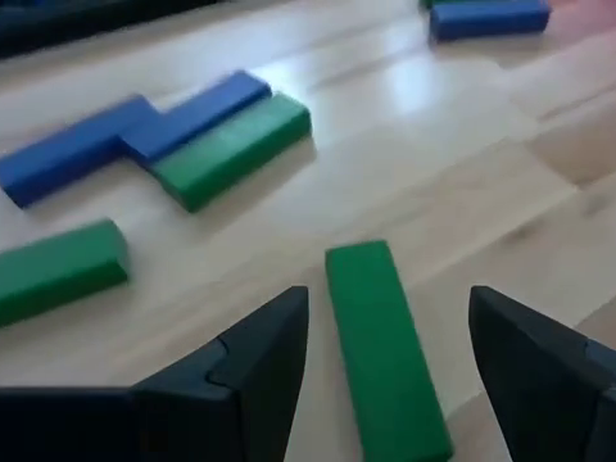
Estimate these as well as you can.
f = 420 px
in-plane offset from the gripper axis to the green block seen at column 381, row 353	Left 2mm / down 24mm
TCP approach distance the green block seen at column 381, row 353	14mm
